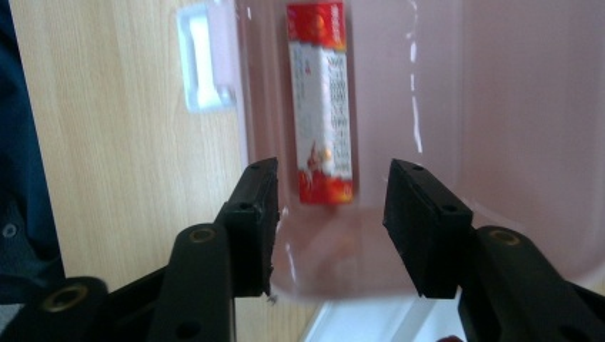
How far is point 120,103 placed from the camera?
249mm

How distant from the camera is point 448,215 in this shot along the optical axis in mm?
71

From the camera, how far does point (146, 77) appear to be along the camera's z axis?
246 millimetres

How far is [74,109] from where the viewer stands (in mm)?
251

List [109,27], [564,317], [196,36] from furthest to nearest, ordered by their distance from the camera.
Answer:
[109,27], [196,36], [564,317]

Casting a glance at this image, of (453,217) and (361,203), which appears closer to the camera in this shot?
(453,217)

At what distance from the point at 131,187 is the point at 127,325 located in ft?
0.750

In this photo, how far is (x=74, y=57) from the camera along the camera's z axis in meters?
0.245

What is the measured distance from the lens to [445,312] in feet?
0.901

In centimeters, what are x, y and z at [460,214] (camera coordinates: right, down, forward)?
(3.6, 1.0, 7.1)

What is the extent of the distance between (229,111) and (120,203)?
0.122m

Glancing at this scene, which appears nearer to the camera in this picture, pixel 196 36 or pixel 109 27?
pixel 196 36

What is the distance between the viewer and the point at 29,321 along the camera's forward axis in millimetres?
49

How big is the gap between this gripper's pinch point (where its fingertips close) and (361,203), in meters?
0.159

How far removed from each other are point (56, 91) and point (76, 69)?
2.6 cm

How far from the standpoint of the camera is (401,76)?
248 millimetres

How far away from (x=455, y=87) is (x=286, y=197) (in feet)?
0.537

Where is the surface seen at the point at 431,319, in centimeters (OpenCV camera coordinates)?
(11.6, 13.4, 27.6)

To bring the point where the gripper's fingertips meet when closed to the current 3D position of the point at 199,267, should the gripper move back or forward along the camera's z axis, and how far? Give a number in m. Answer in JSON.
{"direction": "back", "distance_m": 0.053}

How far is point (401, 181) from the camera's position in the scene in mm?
94

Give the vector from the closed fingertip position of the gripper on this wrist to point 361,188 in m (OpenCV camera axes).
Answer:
(0.041, 0.009, 0.149)

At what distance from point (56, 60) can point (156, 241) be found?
0.166 m

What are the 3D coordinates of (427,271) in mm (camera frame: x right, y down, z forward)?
(31, 25, 76)

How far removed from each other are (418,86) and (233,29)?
6.91 inches

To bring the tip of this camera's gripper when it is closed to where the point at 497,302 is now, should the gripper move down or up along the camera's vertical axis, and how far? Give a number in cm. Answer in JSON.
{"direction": "down", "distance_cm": 1.8}

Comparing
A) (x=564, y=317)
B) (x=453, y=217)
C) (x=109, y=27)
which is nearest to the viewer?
(x=564, y=317)
